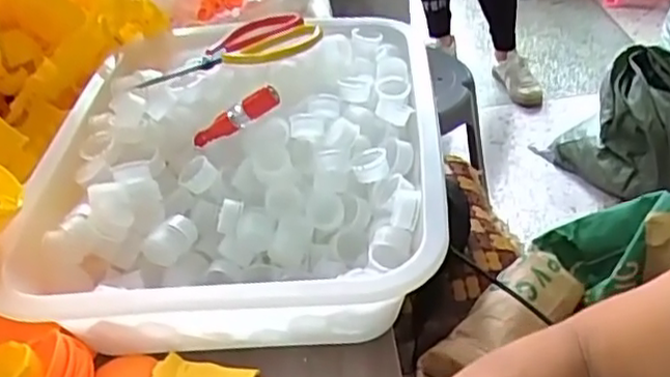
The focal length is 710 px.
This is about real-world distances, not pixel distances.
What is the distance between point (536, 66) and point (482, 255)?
1.309m

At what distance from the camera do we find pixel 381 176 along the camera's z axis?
536mm

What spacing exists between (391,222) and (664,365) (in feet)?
0.754

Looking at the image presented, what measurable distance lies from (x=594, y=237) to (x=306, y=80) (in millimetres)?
476

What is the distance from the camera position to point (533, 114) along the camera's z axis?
6.222ft

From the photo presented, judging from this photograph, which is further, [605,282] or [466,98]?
[466,98]

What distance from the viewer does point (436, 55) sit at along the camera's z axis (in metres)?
1.311

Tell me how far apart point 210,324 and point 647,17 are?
6.949 feet

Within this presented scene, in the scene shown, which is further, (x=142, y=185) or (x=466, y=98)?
(x=466, y=98)

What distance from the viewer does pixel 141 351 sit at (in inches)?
19.42

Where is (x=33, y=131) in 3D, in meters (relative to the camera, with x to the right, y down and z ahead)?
(-0.266, -0.050, 0.658)

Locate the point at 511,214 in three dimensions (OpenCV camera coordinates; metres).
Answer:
(0.403, 0.060, 1.578)

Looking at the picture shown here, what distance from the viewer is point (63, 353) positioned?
1.514 feet

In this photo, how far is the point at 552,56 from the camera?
2.072 meters

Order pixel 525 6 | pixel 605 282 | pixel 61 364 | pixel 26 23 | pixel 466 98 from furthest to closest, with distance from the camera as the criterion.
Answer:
pixel 525 6 > pixel 466 98 > pixel 605 282 > pixel 26 23 > pixel 61 364

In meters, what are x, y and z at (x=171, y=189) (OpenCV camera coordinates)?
(-0.126, 0.001, 0.564)

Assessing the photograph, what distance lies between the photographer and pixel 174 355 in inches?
19.12

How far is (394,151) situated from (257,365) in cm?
18.7

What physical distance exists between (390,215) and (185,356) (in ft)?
0.568

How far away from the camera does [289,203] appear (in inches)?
21.67

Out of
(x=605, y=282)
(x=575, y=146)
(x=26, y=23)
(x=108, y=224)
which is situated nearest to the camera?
(x=108, y=224)

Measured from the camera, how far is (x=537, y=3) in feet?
7.495
